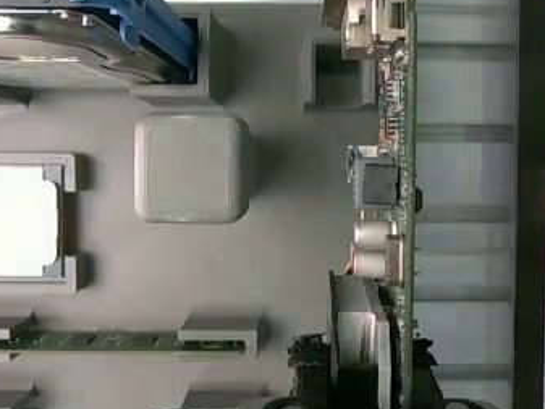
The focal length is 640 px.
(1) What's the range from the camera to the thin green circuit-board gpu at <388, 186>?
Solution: Estimated at 5.4 inches.
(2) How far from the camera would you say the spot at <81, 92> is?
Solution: It's 12.2 inches away.
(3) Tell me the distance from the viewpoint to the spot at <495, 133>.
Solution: I'd say 11.9 inches.
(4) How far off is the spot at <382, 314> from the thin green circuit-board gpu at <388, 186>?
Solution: Close to 1.1 inches.
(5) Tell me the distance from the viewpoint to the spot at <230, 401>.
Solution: Looks like 12.0 inches.
